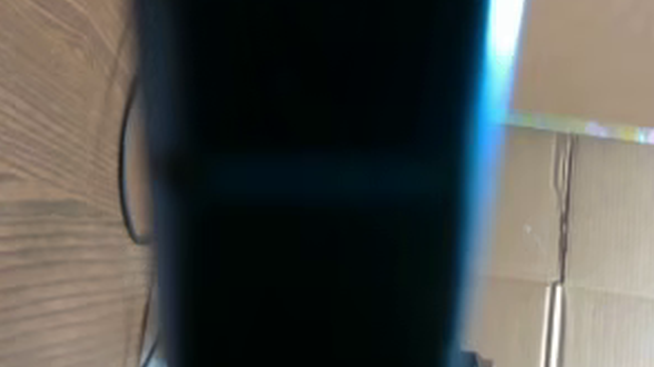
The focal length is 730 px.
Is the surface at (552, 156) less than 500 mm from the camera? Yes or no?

No

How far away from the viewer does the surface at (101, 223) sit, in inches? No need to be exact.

19 in

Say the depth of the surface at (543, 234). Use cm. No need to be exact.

102 cm

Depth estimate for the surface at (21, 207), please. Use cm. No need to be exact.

37 cm

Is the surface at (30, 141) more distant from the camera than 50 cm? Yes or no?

No

